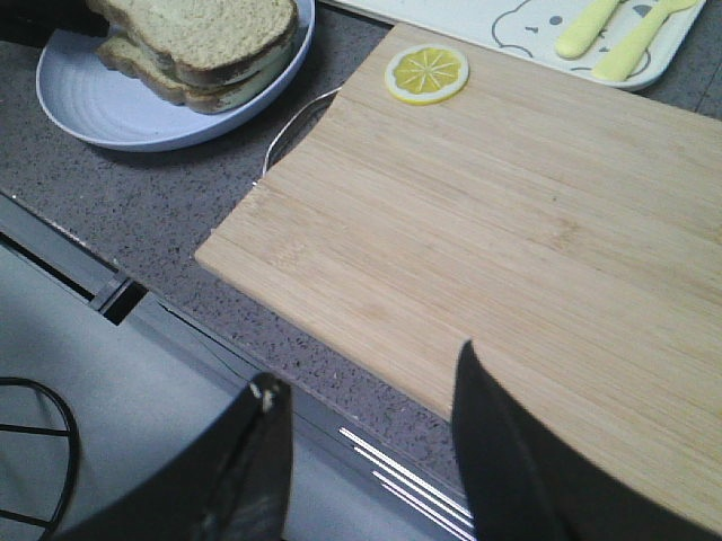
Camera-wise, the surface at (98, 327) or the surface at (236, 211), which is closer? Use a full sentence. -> Between the surface at (236, 211) and the surface at (98, 327), the nearer to the camera turns out to be the surface at (236, 211).
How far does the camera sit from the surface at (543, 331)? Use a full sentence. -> The camera is separated from the surface at (543, 331) by 11.3 inches.
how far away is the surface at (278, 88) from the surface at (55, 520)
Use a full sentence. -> distance from the surface at (55, 520) to the surface at (278, 88) is roughly 43.5 inches
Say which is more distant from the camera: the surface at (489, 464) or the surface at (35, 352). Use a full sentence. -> Comparing how far the surface at (489, 464) and the surface at (35, 352) are from the camera, the farther is the surface at (35, 352).
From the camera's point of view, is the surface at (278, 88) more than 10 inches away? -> yes
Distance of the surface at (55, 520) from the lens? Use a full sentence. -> The surface at (55, 520) sits 43.9 inches from the camera.
